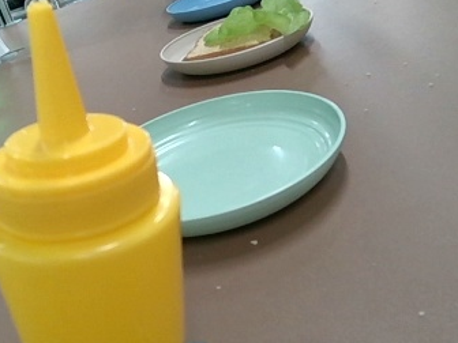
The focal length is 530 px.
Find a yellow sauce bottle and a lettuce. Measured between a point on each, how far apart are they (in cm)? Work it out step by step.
Yellow sauce bottle: at (81, 234), depth ≈ 9.2 cm
Lettuce: at (284, 15), depth ≈ 59.3 cm
Difference in the image plane ≈ 24.9 cm
Depth difference = 59.3 − 9.2 = 50.1 cm
Total distance = √(difference in the image plane² + depth difference²) = √(24.9² + 50.1²) = 55.9 cm
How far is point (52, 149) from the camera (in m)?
0.092
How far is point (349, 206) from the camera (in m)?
0.322
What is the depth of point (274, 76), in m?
0.567
